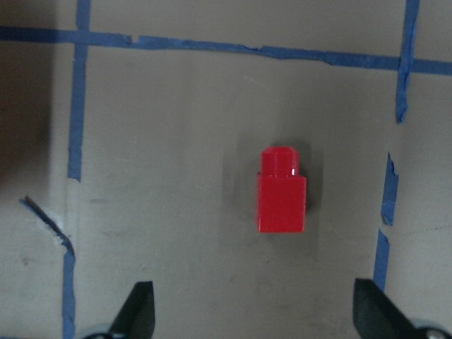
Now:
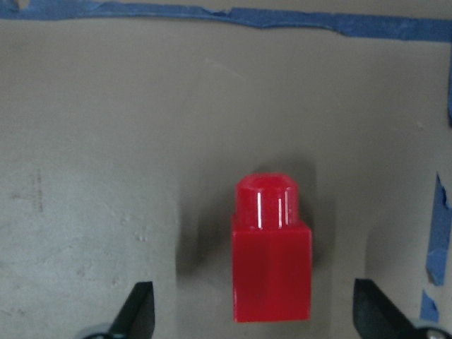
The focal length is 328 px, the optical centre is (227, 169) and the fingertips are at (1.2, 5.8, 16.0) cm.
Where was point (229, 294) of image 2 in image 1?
[253, 225]
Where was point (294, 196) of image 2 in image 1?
[297, 159]
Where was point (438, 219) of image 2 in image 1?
[389, 182]
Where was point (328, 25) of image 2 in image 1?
[321, 58]
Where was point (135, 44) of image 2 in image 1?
[202, 66]
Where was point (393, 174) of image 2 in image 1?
[359, 152]
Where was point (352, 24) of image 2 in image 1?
[336, 58]
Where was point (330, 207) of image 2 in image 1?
[319, 172]
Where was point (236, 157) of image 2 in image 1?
[260, 136]
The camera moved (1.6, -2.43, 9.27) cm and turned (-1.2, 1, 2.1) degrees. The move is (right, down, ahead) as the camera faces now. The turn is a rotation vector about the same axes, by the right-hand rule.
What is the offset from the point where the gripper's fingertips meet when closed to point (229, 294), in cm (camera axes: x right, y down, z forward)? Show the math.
In image 1: (253, 225)
Lens distortion: small
With the camera's turn undone = (253, 225) rotated by (1.2, -1, -2.1) degrees = (249, 217)
Parallax in y = 217 - 294 = -77 px
Pixels from centre = 217 - 169 = 48 px
Depth = (focal length × move down - pixels from centre × move ahead) / parallax = (328 × (-2.43) - 48 × 9.27) / (-77) = (-797.04 - 444.96) / (-77) = -1242 / (-77) = 16.1 cm
Right of the camera = (x - centre x) × depth / focal length = (229 - 227) × 16.1 / 328 = 0.1 cm
Down from the camera = (y - centre y) × depth / focal length = (294 - 169) × 16.1 / 328 = 6.1 cm
Offset = (right, down, depth) - fingertips = (0.1, 6.1, 16.1) - (1.2, 5.8, 16.0) = (-1.1, 0.3, 0.1) cm
Between the fingers? yes
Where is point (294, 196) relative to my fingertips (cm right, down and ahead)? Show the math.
In image 1: (297, 159)
Lens distortion: small
With the camera's turn undone = (297, 159) rotated by (1.2, -1, -2.1) degrees = (291, 150)
Parallax in y = 150 - 196 = -46 px
Pixels from centre = 150 - 169 = -19 px
Depth = (focal length × move down - pixels from centre × move ahead) / parallax = (328 × (-2.43) - (-19) × 9.27) / (-46) = (-797.04 - (-176.13)) / (-46) = -620.91 / (-46) = 13.5 cm
Right of the camera = (x - centre x) × depth / focal length = (294 - 227) × 13.5 / 328 = 2.8 cm
Down from the camera = (y - centre y) × depth / focal length = (196 - 169) × 13.5 / 328 = 1.1 cm
Offset = (right, down, depth) - fingertips = (2.8, 1.1, 13.5) - (1.2, 5.8, 16.0) = (1.6, -4.7, -2.5) cm
Between the fingers? no
